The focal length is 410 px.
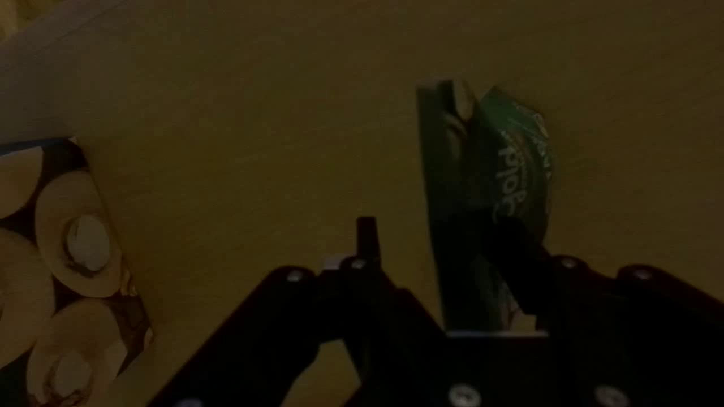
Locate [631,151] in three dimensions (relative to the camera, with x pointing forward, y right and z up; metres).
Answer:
(0.259, 0.166, 0.033)

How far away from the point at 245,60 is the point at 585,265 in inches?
10.23

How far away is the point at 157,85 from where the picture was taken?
1.057 ft

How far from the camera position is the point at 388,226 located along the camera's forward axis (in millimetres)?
319

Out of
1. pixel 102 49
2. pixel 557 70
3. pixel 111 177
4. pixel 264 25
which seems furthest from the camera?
pixel 111 177

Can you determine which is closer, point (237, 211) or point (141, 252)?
point (237, 211)

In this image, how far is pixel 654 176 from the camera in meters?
0.261

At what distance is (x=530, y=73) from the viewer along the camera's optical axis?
0.257 m

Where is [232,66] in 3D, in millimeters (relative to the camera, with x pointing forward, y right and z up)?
(302, -97, 101)

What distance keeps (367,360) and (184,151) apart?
0.946ft

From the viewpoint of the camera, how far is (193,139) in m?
0.332

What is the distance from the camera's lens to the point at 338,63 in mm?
283

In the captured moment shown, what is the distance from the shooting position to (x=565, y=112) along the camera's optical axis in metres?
0.260

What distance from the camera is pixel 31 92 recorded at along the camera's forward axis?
353 millimetres

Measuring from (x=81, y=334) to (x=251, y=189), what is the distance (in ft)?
0.599

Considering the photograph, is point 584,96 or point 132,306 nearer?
point 584,96

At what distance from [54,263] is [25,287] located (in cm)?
2.7

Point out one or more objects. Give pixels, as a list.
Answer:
- packet [486, 175]
